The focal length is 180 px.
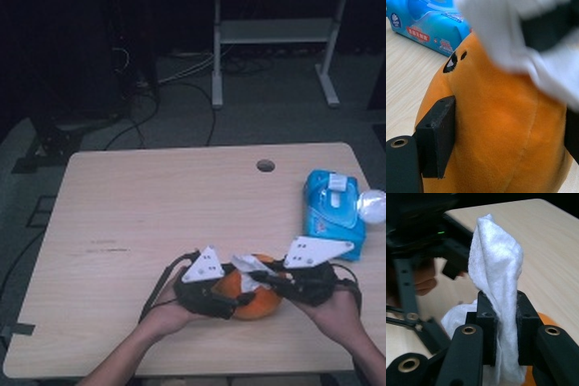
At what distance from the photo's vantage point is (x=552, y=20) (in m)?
0.067

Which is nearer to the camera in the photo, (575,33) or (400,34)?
(575,33)

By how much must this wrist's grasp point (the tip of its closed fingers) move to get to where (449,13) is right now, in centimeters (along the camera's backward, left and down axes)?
(-16.4, 6.8, -13.8)

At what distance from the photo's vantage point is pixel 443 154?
7.4cm

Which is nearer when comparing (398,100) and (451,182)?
(451,182)

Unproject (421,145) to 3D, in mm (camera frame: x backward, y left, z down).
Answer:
(-68, 24, 19)

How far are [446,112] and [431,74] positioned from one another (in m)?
0.212

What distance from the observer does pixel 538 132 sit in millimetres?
71

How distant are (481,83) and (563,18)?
43 mm

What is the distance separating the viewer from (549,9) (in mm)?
64

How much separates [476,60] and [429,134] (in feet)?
0.126

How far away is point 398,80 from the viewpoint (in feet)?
0.870

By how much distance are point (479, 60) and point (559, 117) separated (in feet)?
0.143

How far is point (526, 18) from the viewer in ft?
0.208

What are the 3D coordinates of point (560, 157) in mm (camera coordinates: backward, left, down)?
(-79, -37, 28)

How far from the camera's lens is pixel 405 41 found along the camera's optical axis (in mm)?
346

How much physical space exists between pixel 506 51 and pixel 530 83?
16 mm

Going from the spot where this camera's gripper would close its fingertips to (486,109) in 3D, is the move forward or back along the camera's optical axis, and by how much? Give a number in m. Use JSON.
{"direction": "back", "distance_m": 0.037}

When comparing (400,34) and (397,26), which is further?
(400,34)

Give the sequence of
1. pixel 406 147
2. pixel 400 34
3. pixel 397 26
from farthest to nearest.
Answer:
1. pixel 400 34
2. pixel 397 26
3. pixel 406 147

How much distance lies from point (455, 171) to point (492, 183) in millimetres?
20

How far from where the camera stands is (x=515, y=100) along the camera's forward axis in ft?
0.233

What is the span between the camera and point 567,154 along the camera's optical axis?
86 millimetres

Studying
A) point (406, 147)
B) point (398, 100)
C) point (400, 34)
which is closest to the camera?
point (406, 147)

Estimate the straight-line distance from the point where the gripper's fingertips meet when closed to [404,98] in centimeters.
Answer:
17.3

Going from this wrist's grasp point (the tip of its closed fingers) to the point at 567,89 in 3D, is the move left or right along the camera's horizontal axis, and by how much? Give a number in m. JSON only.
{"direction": "right", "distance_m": 0.021}

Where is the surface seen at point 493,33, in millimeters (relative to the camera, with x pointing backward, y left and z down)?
(-67, -4, -24)
